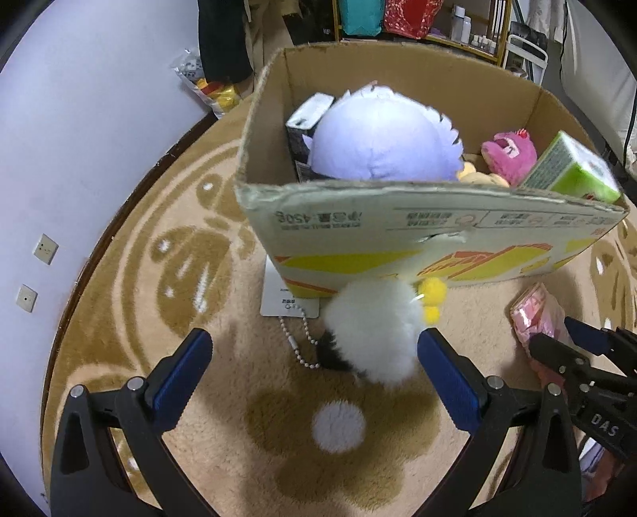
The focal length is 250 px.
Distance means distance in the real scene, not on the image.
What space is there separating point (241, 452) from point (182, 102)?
1.204 meters

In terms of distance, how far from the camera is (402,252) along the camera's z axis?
9.7 cm

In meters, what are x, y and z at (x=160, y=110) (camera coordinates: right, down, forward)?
(-0.646, -0.622, 0.731)

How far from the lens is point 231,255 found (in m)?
0.183

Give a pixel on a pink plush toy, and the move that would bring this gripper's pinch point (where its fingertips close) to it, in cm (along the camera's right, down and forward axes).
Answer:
(508, 153), offset (16.6, -12.6, 1.7)

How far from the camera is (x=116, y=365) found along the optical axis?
0.152m

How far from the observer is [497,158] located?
150mm

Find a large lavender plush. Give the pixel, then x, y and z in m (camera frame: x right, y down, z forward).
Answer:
[382,139], at (0.027, -0.048, 0.087)

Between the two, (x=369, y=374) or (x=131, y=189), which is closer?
(x=369, y=374)

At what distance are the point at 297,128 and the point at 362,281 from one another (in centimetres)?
9.9

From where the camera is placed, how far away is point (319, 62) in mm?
131

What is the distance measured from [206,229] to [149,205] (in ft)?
0.357

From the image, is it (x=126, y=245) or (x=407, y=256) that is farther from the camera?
(x=126, y=245)

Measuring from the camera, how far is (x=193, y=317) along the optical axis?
0.168 meters

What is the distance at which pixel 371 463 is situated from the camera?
10.8cm

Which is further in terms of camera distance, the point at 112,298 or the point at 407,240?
the point at 112,298

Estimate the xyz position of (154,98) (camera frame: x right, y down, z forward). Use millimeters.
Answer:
(-650, -651, 670)

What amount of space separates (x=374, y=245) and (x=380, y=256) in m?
0.011

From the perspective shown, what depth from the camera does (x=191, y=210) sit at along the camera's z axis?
0.219 metres

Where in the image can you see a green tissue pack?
(569, 171)
